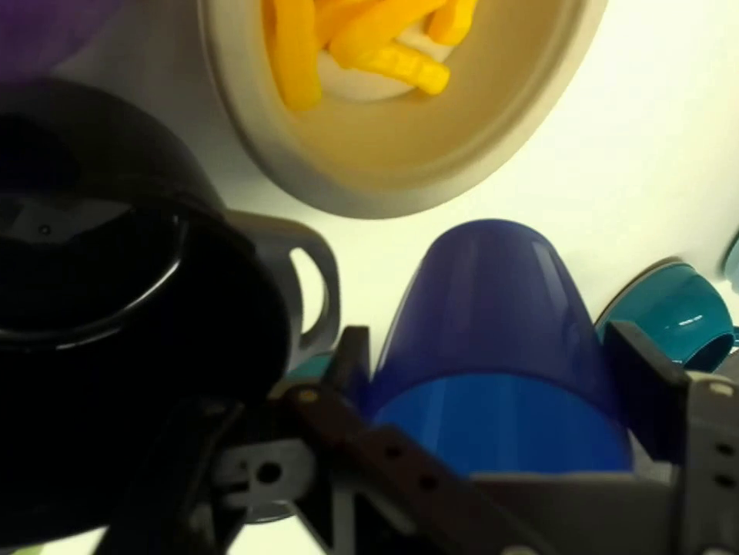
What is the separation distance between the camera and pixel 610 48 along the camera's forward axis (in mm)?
286

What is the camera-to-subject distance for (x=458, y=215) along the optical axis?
0.986ft

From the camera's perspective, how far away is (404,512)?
8.2 centimetres

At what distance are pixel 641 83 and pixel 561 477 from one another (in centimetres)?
28.8

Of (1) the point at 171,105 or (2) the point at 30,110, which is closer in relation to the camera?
(2) the point at 30,110

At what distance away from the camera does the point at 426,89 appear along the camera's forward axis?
0.728ft

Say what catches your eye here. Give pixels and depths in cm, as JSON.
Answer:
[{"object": "blue cup", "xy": [496, 327], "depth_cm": 14.4}]

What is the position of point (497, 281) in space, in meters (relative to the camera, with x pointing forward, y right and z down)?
(0.160, 0.036, 0.001)

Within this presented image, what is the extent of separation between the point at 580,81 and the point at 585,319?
0.583 ft

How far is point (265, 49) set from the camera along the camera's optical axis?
0.163 metres

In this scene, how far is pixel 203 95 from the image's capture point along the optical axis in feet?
0.625

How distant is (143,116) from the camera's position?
0.171 m

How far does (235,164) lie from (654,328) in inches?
13.91

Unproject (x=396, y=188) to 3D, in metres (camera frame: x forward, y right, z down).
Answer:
(0.210, 0.010, -0.033)

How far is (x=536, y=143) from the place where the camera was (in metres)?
0.299

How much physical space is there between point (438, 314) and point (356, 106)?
0.337ft

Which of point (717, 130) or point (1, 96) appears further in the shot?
point (717, 130)

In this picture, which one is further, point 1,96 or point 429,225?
point 429,225
